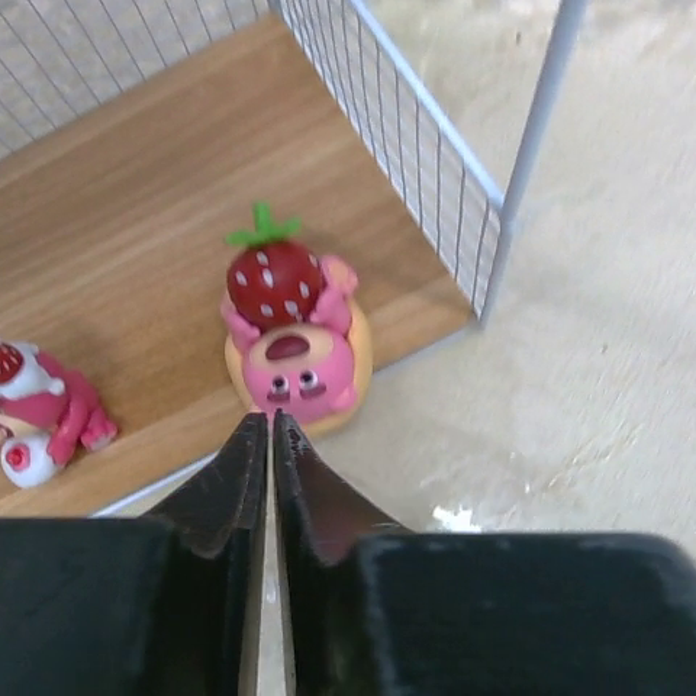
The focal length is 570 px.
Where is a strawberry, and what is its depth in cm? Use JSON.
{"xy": [276, 282], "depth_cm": 17.8}
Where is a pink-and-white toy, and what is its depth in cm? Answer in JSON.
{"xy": [34, 406], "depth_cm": 18.8}
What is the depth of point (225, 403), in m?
0.222
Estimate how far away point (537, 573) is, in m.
0.032
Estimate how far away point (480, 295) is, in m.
0.201
